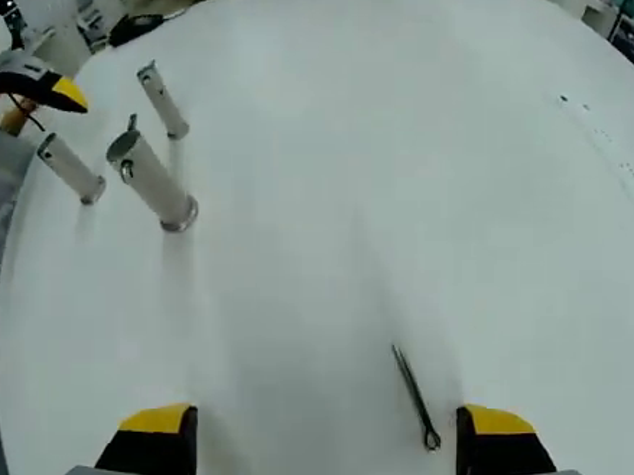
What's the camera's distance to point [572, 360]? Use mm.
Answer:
111 mm
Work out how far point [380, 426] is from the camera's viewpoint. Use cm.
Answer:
11.1 cm
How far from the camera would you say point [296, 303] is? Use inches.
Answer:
5.5 in
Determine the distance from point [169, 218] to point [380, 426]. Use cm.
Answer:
15.0 cm
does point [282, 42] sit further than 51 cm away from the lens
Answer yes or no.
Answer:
no
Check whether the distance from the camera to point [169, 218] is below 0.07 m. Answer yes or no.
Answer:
no
